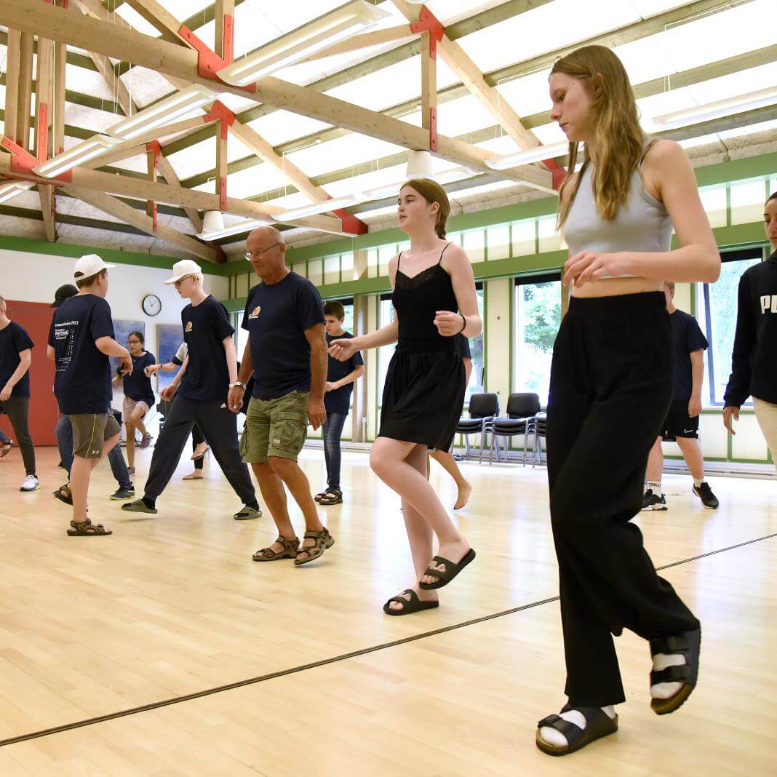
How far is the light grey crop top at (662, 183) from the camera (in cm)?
151.8
